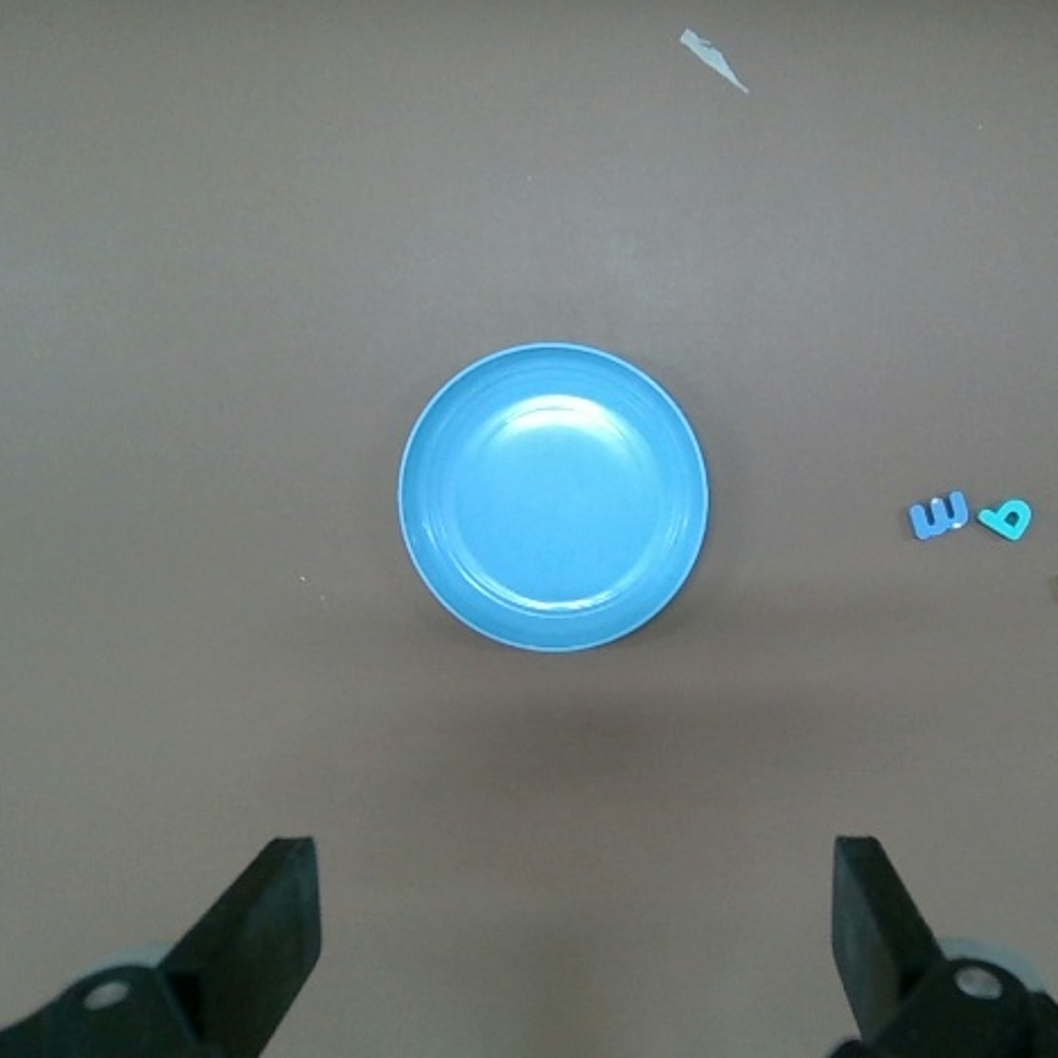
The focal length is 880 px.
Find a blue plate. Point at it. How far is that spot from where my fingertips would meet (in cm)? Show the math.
Where the fingertips would meet: pixel (579, 857), depth ≈ 16.4 cm
Blue plate: pixel (553, 497), depth ≈ 57.2 cm
Ahead = object depth - fingertip depth = 57.2 - 16.4 = 40.8 cm
Right of the fingertips ≈ -4.2 cm
Down from the fingertips ≈ -8.1 cm
Distance = sqrt(ahead^2 + right^2 + down^2) = sqrt(40.8^2 + (-4.2)^2 + (-8.1)^2) = 41.8 cm
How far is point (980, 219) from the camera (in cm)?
55.8
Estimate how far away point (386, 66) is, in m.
0.549
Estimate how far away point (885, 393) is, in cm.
57.2
